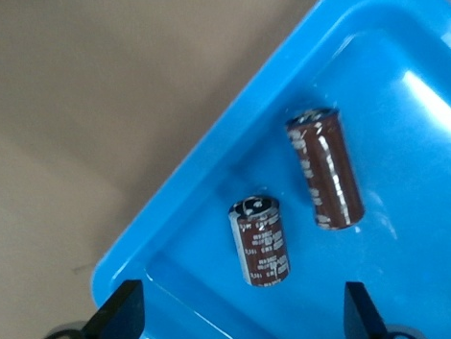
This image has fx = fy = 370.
[request] Which side, right or left, should the arm veer to deliberately nudge the dark maroon capacitor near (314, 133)?
[reply] right
[request] To slide the dark maroon capacitor to the nearest side edge of the photo, which way should it move, left or right?
[reply] right
